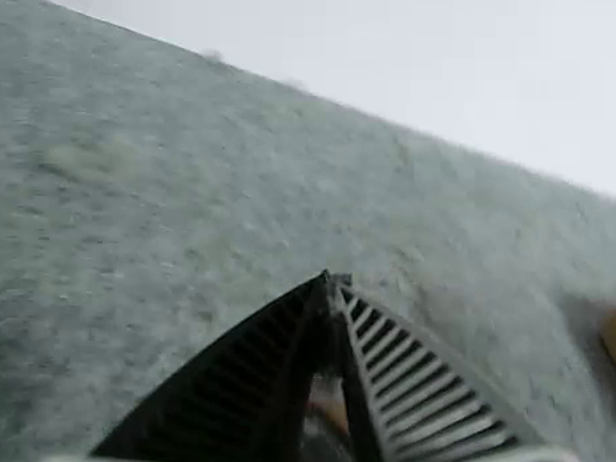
- Quick one: depth of the spot at (248, 193)? A rough figure will do.
- 34 cm
- Which lies at a shorter distance from the camera: the spot at (238, 290) or the spot at (256, 108)?
- the spot at (238, 290)
- Estimate the camera's range to the spot at (25, 117). A rough figure will do.
- 32 cm
- Please report the distance between the lens and the spot at (566, 68). A rough figure will do.
- 45 cm
- Is the separation between the spot at (514, 144) and the camera under 81 cm?
- yep
- What's the distance to the spot at (33, 390) from the camera position? A rough figure will do.
- 21 cm
- If you measured straight from the spot at (25, 117) to the spot at (256, 108) with a ruler, what would you get? A rough figure will do.
- 15 cm
- Kindly provide the distance between the spot at (33, 390) and the spot at (238, 290). A rough figure will do.
- 9 cm
